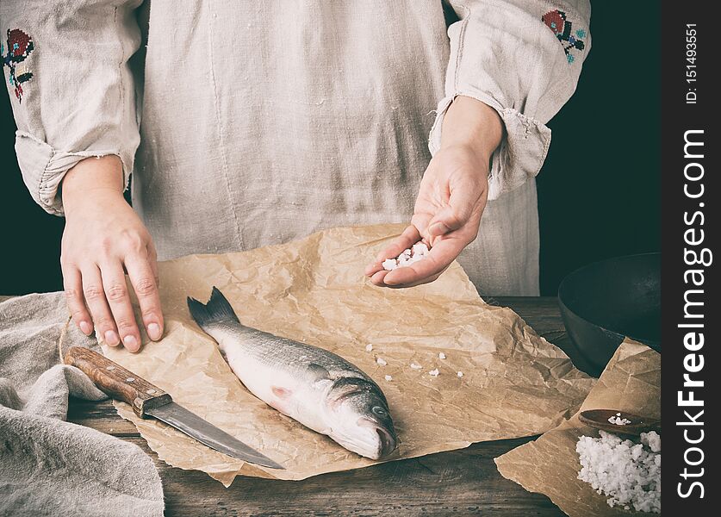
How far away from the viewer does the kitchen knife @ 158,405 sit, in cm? 112.0 cm
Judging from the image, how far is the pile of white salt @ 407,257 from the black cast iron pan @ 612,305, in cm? 24.7 cm
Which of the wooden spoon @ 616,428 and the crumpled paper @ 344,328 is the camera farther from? the crumpled paper
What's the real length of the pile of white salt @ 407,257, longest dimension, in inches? 2.1 in
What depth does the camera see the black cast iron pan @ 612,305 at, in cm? 126.0 cm
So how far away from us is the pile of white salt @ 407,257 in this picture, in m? 1.211 m
